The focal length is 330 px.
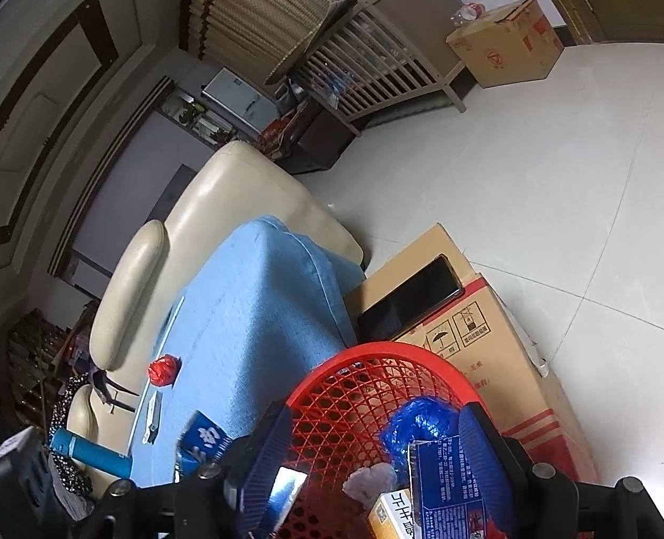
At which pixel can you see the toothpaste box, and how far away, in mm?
(444, 507), 145 mm

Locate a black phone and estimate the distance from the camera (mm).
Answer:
(410, 295), 429 mm

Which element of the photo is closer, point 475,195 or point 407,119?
point 475,195

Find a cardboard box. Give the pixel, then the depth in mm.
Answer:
(500, 348), 297 mm

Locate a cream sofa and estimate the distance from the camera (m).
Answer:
(240, 195), 0.966 m

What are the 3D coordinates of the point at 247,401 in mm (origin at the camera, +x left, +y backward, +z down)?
(82, -279, 120)

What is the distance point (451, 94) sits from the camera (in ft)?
4.99

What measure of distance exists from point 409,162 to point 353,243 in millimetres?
713

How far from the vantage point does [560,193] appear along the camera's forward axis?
818 millimetres

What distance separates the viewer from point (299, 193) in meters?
1.09

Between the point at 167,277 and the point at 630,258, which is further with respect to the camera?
the point at 167,277

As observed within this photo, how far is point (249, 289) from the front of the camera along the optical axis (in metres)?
0.40

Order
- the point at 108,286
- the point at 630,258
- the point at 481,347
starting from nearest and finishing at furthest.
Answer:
the point at 481,347 < the point at 630,258 < the point at 108,286

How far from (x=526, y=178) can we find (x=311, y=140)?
1.97 meters

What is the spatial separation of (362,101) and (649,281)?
2.15m

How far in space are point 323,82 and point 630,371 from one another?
2.47 m

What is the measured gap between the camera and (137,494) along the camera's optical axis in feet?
0.20

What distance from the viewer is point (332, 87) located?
7.171 ft

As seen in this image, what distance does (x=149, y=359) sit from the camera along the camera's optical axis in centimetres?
95.6

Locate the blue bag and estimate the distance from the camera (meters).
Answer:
[418,420], 0.219 meters

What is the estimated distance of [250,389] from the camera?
28.8cm

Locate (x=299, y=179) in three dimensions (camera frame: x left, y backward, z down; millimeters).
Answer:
(333, -3191, -904)
